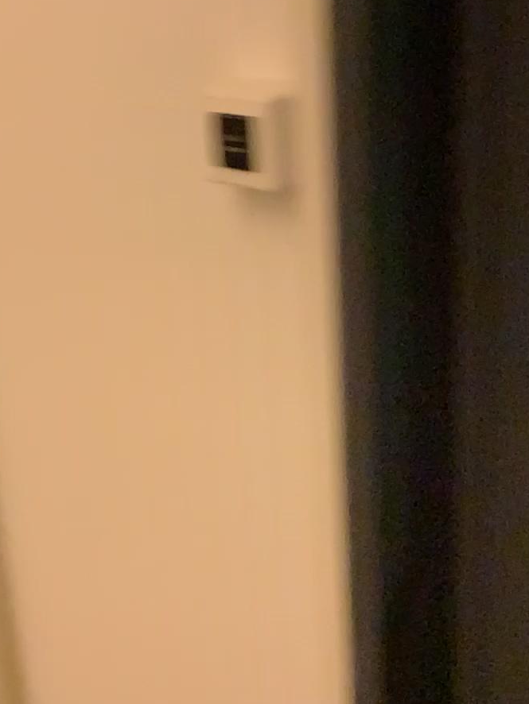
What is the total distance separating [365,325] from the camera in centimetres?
98

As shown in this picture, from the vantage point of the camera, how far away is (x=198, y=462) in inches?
45.0

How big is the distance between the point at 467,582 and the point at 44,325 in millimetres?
464

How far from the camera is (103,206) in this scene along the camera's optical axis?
110 centimetres

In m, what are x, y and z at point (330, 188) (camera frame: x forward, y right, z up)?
(0.96, 0.05, 0.12)

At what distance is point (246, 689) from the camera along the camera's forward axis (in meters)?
1.22

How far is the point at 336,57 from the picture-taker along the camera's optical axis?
932 mm

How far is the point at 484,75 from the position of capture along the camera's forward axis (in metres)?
0.89

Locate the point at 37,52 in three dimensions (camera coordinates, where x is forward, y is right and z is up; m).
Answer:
(1.09, -0.20, 0.26)

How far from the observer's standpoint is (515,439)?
1004 millimetres

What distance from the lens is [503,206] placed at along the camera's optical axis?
35.9 inches

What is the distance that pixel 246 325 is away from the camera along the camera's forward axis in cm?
104

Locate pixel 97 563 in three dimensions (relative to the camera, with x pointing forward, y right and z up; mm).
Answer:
(1316, -173, -220)
